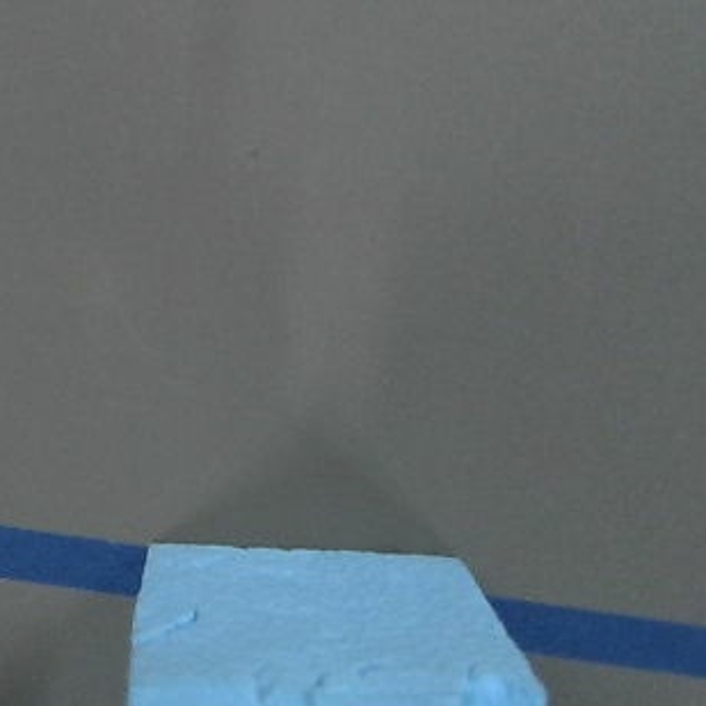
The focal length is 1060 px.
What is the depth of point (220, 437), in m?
0.199
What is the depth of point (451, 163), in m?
0.196
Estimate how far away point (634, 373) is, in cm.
19.8
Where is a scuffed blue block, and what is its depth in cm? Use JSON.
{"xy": [300, 677], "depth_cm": 14.4}
